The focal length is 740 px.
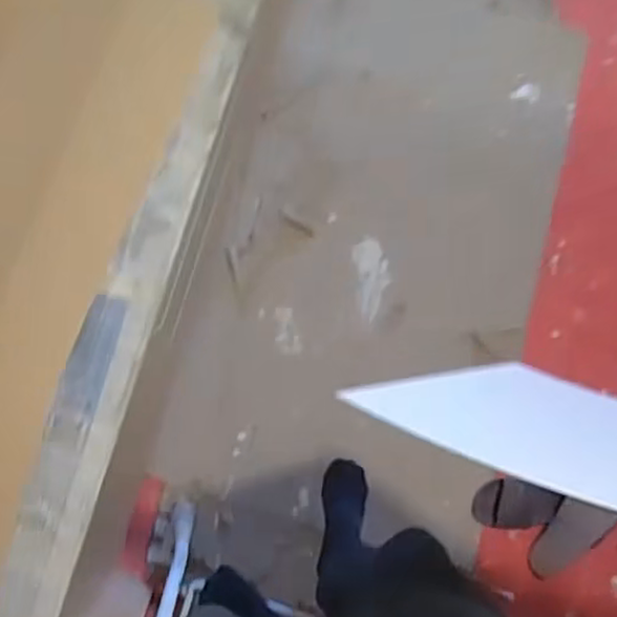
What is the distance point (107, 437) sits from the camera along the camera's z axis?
0.62m

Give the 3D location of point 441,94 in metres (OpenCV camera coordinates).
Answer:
(0.289, -0.472, 1.714)

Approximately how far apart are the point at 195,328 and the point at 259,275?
175 mm

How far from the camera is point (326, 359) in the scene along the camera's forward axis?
1.54m

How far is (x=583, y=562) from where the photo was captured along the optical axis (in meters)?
1.55

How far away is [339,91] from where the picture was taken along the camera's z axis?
5.483 ft

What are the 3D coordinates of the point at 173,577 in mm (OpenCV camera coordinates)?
(-235, 467, 1234)

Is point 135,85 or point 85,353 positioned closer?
point 85,353

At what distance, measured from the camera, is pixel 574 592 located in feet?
5.09

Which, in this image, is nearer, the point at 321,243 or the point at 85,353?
the point at 85,353

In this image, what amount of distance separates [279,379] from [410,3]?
2.904 ft

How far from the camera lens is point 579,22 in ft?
5.99

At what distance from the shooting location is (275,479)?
1506mm

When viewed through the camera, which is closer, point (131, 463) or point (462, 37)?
point (131, 463)

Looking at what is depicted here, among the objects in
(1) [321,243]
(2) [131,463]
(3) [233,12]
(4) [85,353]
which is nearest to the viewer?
(4) [85,353]

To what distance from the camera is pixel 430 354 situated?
156.6 cm

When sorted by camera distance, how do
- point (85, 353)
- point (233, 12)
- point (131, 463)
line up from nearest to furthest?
point (85, 353) < point (233, 12) < point (131, 463)

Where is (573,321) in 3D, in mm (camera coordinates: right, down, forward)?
(580, 33, 1699)

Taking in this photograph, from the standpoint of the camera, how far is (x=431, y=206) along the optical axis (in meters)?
1.67

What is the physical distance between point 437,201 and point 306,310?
38.6 cm

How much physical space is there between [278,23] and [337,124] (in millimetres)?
243

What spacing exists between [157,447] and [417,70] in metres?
1.01

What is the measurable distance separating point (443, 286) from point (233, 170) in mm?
506
